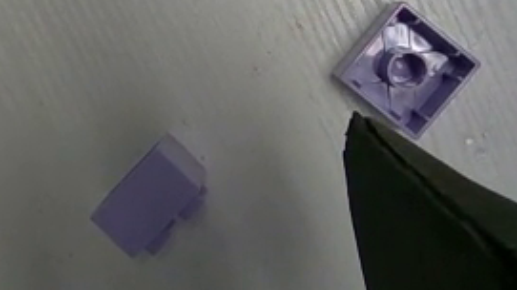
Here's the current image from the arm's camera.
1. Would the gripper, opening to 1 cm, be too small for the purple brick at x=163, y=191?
yep
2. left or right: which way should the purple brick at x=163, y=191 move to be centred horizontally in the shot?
right
